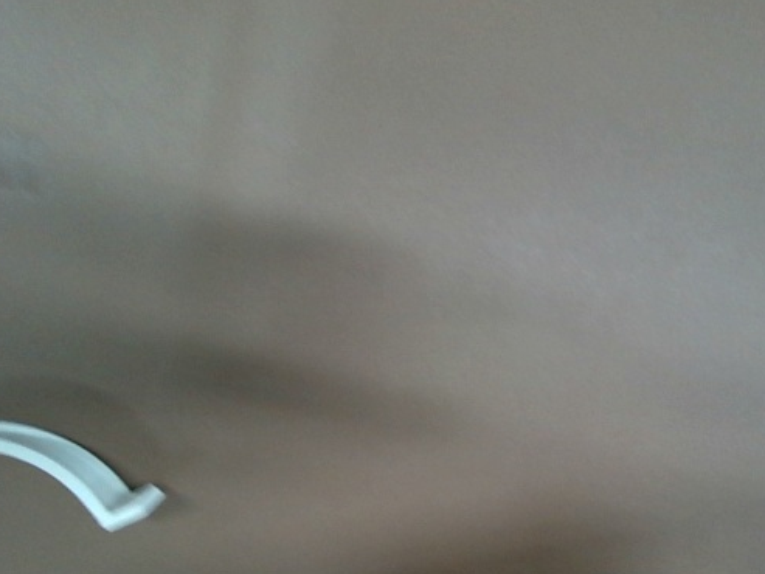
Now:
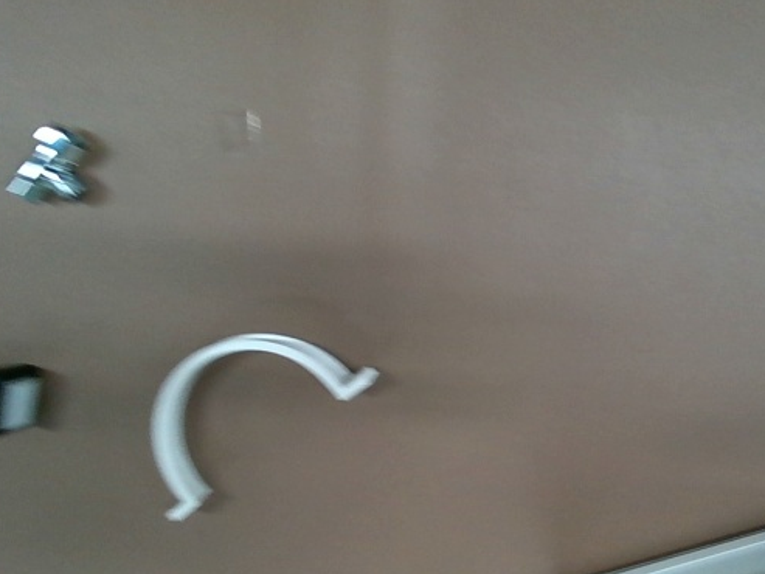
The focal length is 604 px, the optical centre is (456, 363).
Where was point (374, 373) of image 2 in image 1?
[160, 496]
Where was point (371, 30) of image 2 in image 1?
[217, 71]
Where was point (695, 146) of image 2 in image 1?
[589, 288]
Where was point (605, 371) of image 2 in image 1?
[451, 526]
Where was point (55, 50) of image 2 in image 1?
out of view
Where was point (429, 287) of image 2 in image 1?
[247, 398]
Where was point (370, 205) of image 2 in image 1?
[184, 285]
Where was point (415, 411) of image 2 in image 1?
[208, 545]
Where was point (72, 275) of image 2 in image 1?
out of view
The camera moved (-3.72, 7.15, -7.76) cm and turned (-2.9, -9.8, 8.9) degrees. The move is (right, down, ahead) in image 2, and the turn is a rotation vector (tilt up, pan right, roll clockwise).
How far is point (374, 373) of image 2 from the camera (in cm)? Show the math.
Same point in image 1: (160, 496)
Lens distortion: small
Without the rotation = (160, 496) rotated by (2.9, 9.8, -8.9) degrees = (301, 490)
Disparity in y = 490 - 373 = 117 px
Pixels from centre = 490 - 363 = 127 px
Depth = (focal length × move down - pixels from centre × move ahead) / disparity = (604 × 7.15 - 127 × (-7.76)) / 117 = (4318.6 - (-985.52)) / 117 = 5304.12 / 117 = 45.3 cm
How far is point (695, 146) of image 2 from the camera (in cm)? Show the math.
Same point in image 1: (589, 288)
Lens distortion: small
Without the rotation = (589, 288) rotated by (2.9, 9.8, -8.9) degrees = (687, 223)
Disparity in y = 223 - 146 = 77 px
Pixels from centre = 223 - 363 = -140 px
Depth = (focal length × move down - pixels from centre × move ahead) / disparity = (604 × 7.15 - (-140) × (-7.76)) / 77 = (4318.6 - 1086.4) / 77 = 3232.2 / 77 = 42.0 cm
